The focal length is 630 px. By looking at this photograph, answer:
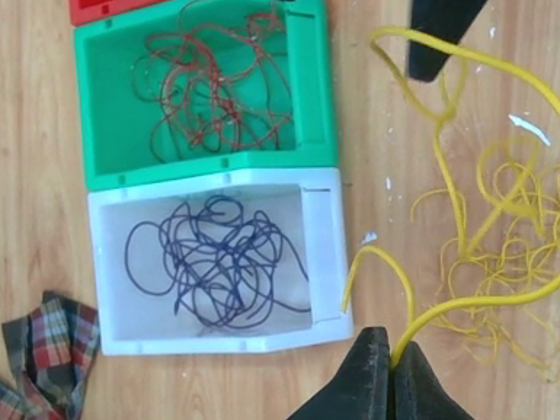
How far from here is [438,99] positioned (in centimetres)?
43.7

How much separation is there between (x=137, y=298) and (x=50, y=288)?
0.540 ft

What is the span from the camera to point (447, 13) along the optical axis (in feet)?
0.441

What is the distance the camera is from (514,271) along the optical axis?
0.405m

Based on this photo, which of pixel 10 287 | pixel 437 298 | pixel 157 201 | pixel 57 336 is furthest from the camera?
pixel 10 287

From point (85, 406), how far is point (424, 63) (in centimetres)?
55.0

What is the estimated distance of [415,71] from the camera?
0.145m

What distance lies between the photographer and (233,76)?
0.521 m

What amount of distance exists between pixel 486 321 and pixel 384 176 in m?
0.128

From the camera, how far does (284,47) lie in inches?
19.31

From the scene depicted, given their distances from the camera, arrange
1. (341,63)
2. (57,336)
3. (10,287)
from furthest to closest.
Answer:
1. (10,287)
2. (57,336)
3. (341,63)

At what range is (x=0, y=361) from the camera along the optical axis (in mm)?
661

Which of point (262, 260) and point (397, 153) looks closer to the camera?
point (397, 153)

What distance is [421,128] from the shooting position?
444mm

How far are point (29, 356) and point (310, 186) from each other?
34.4 centimetres

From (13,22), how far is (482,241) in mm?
491

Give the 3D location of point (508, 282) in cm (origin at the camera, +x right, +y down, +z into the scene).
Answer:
(15.5, 4.9, 40.7)

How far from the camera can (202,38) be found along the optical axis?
0.495 m

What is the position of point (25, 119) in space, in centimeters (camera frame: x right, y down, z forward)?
(-23.2, -8.2, 64.7)

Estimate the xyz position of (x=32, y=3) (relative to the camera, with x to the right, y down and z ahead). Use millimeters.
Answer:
(-221, -187, 644)

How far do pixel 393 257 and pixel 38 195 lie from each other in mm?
359

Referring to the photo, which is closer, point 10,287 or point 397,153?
point 397,153

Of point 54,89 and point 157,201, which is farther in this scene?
point 54,89
